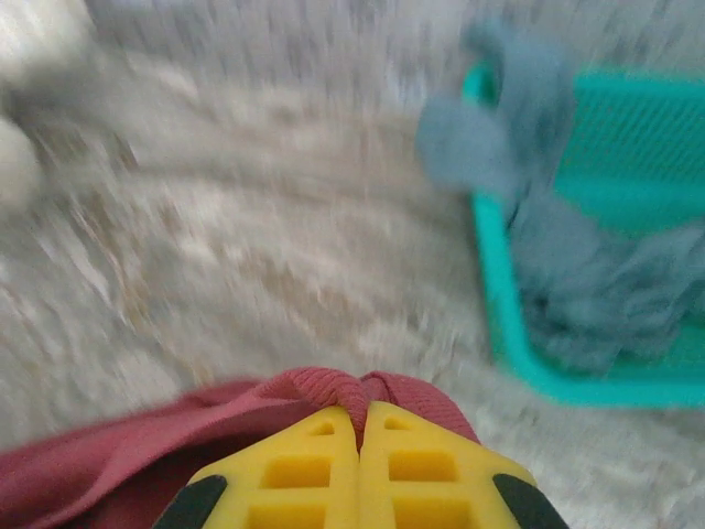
distance from camera to pixel (340, 489) (inches)?
2.4 inches
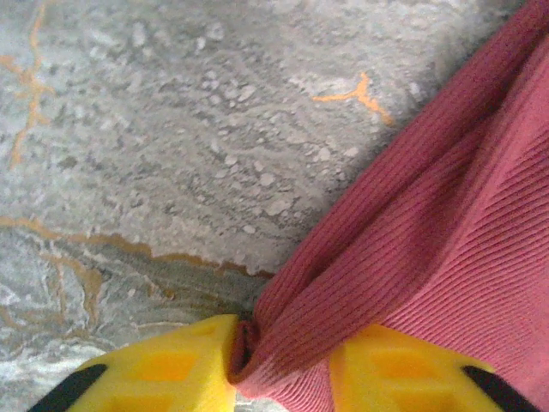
distance from camera to pixel (97, 148) (inches)?
2.7 inches
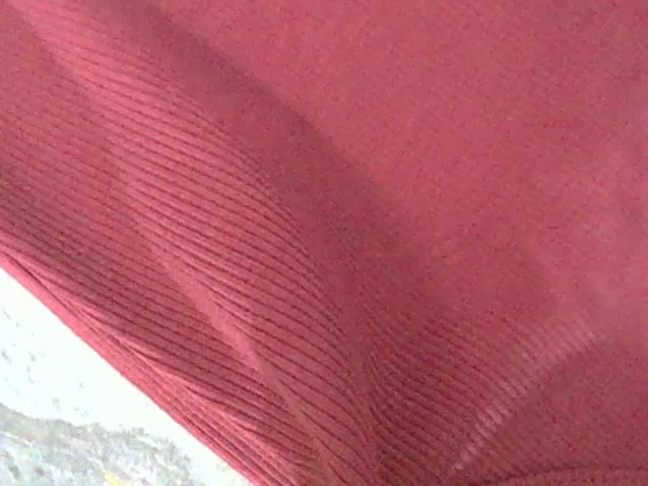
distance from camera to pixel (356, 120) (inches)?
4.6 inches
